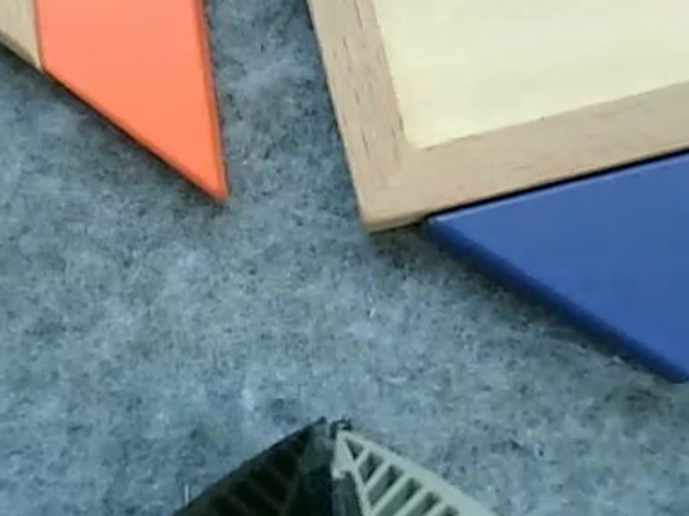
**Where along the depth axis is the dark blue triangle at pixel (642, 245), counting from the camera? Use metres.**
0.123 metres

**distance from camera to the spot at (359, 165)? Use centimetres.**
12.8 centimetres

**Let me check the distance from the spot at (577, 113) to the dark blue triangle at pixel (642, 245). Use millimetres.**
23 millimetres

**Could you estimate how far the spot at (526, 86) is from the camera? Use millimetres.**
134 millimetres

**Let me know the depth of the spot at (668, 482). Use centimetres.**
12.6 centimetres

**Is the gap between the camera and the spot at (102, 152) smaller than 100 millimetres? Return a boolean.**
False

